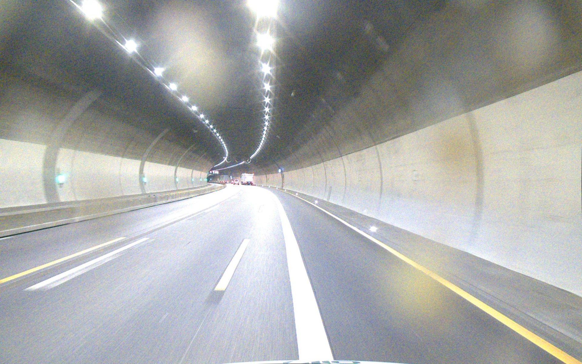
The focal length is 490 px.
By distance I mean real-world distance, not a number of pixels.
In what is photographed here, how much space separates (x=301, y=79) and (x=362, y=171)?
17.9 feet

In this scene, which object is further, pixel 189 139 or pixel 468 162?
pixel 189 139

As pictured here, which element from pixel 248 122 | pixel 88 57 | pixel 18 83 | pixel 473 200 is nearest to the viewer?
pixel 473 200

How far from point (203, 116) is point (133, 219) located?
30131 mm

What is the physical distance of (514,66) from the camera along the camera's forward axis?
834 cm

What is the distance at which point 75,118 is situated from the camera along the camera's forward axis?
1079 inches

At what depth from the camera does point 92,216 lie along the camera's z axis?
18387 mm

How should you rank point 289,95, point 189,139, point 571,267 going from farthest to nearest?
point 189,139
point 289,95
point 571,267

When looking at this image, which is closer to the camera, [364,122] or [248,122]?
[364,122]

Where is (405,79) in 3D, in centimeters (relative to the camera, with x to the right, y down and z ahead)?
(301, -261, 1347)

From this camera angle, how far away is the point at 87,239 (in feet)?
41.4

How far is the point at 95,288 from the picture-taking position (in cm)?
697

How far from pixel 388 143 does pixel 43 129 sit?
1755 centimetres

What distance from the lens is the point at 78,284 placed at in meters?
7.08

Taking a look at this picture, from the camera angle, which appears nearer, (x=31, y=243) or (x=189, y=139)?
(x=31, y=243)

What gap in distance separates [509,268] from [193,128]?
48.1 meters

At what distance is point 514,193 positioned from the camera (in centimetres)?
923

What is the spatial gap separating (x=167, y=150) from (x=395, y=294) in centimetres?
5019

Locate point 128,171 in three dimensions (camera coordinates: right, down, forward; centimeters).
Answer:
(-1441, -60, 4230)

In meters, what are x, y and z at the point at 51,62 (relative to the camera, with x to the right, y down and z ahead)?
(-10.46, -4.75, 20.96)

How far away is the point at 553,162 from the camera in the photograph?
26.0ft

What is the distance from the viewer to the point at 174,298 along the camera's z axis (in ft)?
21.2

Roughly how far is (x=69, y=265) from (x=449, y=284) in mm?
6528
